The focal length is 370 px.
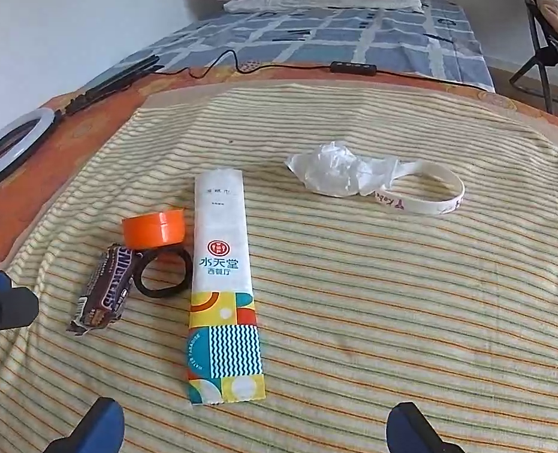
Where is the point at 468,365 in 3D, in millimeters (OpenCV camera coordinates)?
(109, 73, 178)

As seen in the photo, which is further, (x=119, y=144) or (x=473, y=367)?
(x=119, y=144)

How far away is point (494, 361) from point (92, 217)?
13.62 inches

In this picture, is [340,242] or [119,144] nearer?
[340,242]

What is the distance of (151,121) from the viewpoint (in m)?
0.444

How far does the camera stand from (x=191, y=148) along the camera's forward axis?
1.201 ft

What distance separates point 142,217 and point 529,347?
0.263 m

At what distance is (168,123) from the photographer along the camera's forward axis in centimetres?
42.4

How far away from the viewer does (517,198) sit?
10.51 inches

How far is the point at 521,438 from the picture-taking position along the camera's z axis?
0.461 ft

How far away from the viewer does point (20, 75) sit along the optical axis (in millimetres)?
692

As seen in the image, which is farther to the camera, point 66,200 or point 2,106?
point 2,106

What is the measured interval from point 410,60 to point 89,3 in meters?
0.871

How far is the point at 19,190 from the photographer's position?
1.441 feet

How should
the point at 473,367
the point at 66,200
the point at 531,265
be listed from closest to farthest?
the point at 473,367 < the point at 531,265 < the point at 66,200

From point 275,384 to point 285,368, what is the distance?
1.1cm

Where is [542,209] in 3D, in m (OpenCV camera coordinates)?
(0.221, -0.026, 0.254)

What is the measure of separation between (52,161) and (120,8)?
77.5cm

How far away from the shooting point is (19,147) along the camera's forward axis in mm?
501

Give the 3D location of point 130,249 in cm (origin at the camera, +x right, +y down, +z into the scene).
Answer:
(-10.3, 1.4, 24.4)

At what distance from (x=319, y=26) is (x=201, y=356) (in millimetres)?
935

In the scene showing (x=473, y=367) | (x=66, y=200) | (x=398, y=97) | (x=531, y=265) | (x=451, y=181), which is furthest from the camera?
(x=398, y=97)

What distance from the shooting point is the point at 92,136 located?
502 millimetres
